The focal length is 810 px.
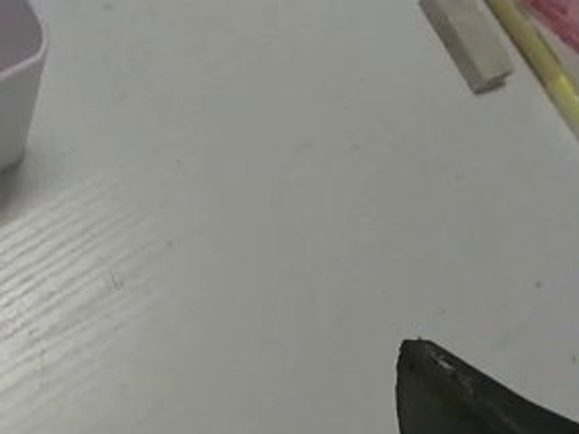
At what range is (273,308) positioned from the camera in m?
0.31

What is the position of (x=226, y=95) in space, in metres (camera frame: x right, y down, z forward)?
(-0.027, -0.051, 0.344)

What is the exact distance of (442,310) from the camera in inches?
13.48

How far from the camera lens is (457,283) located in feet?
1.15

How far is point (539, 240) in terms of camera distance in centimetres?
37.6

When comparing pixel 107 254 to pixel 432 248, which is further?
pixel 432 248

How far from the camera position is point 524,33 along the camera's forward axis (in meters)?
0.41

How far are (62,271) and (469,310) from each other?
0.559 ft

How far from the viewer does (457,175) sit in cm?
37.3

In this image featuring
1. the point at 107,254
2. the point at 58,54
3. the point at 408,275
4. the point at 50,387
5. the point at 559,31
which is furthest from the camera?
the point at 559,31

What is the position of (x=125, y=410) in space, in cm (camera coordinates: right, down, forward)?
(-5.8, 6.8, 27.6)

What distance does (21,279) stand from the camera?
11.04 inches

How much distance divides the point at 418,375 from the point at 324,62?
0.832 ft

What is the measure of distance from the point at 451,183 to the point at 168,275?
140 mm

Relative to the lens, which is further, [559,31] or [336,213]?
[559,31]

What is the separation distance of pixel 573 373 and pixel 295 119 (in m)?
0.16

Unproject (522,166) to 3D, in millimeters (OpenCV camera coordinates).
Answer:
(108, -23, 390)

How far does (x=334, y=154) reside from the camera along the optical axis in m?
0.35

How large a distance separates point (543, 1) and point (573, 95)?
5.5 cm

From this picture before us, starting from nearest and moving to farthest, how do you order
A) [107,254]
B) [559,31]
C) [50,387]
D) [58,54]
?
[50,387] < [107,254] < [58,54] < [559,31]

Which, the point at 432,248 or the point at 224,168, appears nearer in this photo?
the point at 224,168

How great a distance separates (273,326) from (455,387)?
0.20 m

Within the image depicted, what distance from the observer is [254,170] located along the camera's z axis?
335 millimetres
